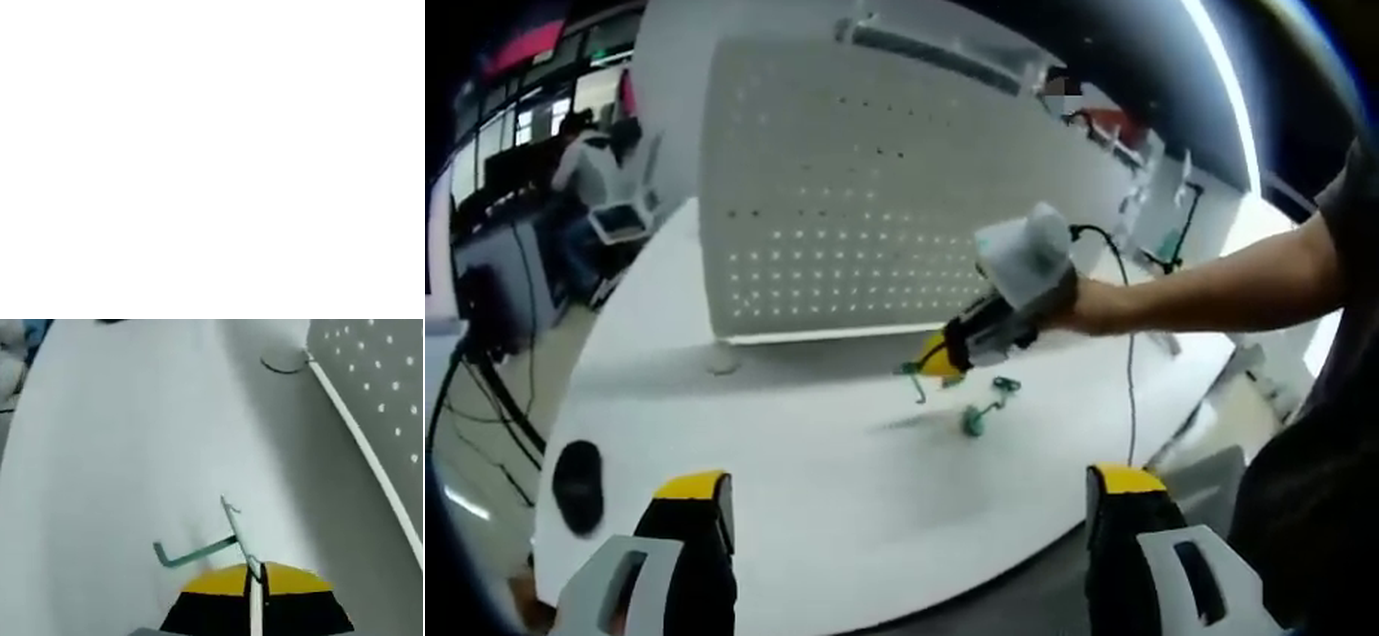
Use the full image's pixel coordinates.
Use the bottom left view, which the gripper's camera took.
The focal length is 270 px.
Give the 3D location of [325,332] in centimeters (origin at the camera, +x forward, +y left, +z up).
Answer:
(23.4, -11.4, 14.7)

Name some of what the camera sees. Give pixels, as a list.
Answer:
- hook (213, 543)

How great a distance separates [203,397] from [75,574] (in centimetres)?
19.7

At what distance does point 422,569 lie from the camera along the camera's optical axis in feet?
0.551

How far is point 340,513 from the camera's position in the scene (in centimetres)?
20.0

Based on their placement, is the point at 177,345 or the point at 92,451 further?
the point at 177,345

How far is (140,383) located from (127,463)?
9.8cm

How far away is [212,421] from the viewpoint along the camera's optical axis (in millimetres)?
246

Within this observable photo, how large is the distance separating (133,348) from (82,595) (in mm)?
276

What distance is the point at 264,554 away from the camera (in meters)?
0.188

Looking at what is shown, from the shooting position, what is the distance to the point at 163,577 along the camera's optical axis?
0.183 m

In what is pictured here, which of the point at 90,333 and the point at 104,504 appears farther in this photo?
the point at 90,333

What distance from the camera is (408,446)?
0.552 ft

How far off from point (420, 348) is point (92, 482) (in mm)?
271

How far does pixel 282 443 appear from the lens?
233mm

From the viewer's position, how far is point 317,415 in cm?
24.9

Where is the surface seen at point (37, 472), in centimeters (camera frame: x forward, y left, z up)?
(22.2, 16.5, -0.2)

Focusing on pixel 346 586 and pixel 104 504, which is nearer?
pixel 346 586
